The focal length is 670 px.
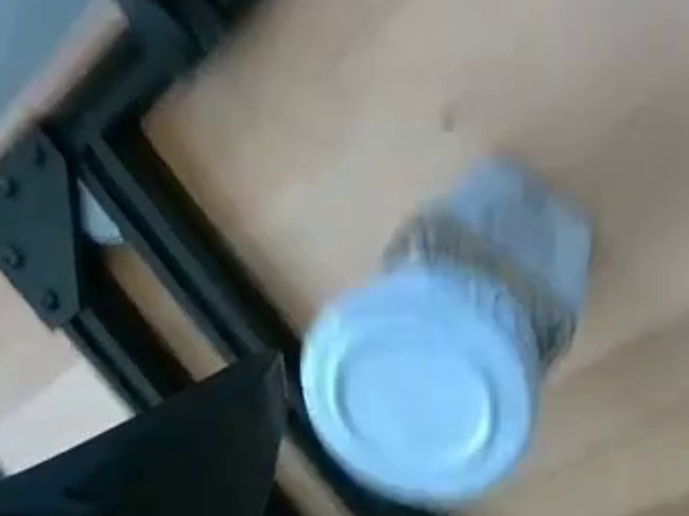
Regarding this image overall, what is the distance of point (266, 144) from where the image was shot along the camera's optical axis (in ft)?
0.767

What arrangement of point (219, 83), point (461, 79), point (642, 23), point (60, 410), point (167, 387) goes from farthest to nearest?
point (60, 410) > point (167, 387) > point (219, 83) > point (461, 79) > point (642, 23)

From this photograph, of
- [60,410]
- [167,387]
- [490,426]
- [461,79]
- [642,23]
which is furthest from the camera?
[60,410]

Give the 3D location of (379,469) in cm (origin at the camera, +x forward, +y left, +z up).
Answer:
(12.4, -0.7, -4.0)

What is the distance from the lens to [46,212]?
9.89 inches

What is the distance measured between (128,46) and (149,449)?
0.180m

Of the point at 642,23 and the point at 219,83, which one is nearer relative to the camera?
the point at 642,23

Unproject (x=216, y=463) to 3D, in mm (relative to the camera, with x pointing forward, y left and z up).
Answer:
(82, 15, -25)

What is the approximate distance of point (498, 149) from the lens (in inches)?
8.01

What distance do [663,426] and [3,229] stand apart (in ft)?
0.808

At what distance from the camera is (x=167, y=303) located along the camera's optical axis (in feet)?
0.856

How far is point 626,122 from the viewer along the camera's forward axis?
18.7 cm

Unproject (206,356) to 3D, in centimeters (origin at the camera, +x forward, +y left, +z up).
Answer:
(25.9, 5.1, -3.8)

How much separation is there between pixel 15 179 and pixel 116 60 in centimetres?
6.2

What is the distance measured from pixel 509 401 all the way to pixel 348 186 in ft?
0.424

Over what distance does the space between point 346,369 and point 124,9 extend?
13.5 centimetres

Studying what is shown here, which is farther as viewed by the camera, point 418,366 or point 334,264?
point 334,264

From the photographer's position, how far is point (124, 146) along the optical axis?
242mm

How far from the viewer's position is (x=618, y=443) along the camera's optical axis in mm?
219

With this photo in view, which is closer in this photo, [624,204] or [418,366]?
[418,366]

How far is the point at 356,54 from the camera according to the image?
0.697 feet

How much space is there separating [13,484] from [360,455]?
6.9 centimetres

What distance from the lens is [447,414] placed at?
11.6 centimetres
